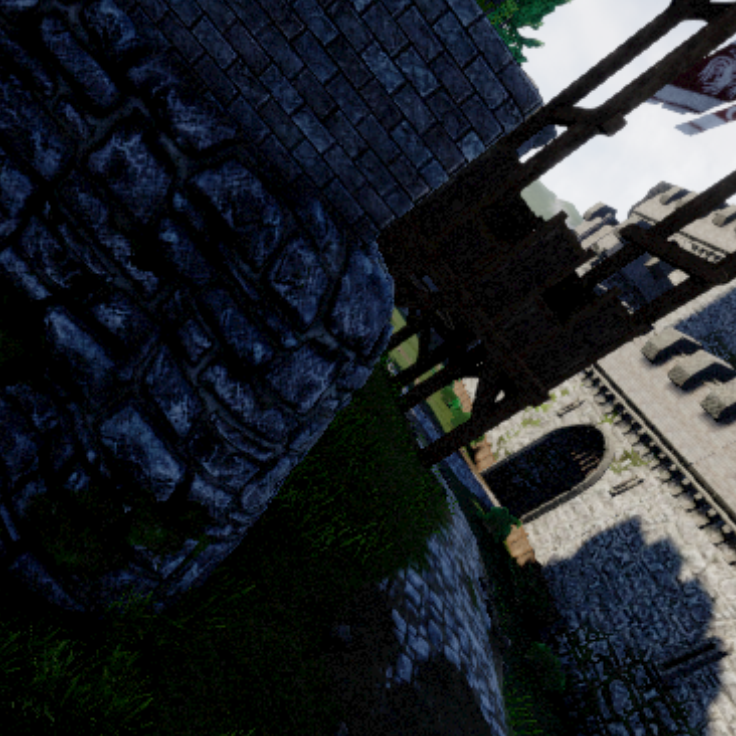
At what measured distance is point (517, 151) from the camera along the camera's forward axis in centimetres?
5530

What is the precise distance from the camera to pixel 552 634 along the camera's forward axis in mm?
27196

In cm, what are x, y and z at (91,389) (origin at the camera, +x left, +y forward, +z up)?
(263, 575, -19)

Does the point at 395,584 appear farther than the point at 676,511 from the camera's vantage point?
No

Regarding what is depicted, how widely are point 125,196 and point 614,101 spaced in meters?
9.56

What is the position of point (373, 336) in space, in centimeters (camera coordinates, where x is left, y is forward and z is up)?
(0, 613, 30)

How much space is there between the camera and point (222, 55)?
207 inches

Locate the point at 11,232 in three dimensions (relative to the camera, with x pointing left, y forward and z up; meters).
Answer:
(3.21, 5.30, 1.23)

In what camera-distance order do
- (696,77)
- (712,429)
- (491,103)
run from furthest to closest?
(712,429)
(696,77)
(491,103)

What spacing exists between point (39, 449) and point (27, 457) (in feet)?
0.44

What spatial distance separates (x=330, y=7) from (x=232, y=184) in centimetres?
162

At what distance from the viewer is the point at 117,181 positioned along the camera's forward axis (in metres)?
5.29

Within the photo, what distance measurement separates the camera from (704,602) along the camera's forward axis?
2467cm

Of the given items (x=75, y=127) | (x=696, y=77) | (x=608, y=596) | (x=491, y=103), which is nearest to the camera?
(x=75, y=127)

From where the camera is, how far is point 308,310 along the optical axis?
5641 millimetres

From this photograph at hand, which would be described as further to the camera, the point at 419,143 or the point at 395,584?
the point at 395,584

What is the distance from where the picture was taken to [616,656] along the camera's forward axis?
2498 cm

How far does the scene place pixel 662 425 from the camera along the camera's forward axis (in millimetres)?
31613

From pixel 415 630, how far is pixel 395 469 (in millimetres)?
3009

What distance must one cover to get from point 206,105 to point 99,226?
1410 millimetres

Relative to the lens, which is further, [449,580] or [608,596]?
[608,596]

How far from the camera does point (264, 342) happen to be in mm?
5624

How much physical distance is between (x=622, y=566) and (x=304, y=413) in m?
25.1
